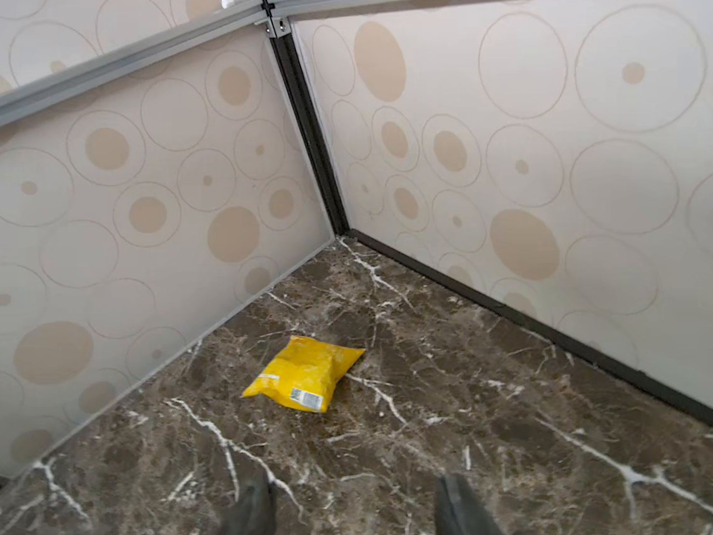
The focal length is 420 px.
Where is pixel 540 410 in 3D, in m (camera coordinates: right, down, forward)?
(0.218, 0.158, 0.501)

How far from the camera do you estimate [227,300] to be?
2.769 feet

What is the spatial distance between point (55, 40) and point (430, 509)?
0.72 meters

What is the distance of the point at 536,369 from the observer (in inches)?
21.33

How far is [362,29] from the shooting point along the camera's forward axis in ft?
1.92

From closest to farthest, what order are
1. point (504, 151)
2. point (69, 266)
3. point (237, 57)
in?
point (504, 151) → point (69, 266) → point (237, 57)

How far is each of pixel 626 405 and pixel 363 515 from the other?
12.52 inches

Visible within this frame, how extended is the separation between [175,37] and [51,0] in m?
0.15

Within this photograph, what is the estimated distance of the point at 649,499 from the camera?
41.0 cm

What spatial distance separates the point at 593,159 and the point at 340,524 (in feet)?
1.50

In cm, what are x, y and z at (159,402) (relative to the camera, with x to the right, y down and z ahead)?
(-31.3, 20.0, 67.2)

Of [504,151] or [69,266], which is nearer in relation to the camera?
[504,151]

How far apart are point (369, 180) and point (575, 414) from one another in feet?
1.60

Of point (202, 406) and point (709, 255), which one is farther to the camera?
point (202, 406)

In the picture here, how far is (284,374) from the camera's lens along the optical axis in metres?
0.57

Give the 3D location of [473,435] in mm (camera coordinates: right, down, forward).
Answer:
(138, 186, 500)

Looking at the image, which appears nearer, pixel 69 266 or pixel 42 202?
pixel 42 202

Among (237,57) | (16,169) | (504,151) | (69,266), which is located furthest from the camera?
(237,57)

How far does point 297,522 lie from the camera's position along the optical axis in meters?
0.48

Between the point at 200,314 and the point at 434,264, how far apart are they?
0.46m

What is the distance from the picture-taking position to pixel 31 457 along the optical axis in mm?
705

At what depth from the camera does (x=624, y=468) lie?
1.426 feet

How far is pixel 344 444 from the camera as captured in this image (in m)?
0.54
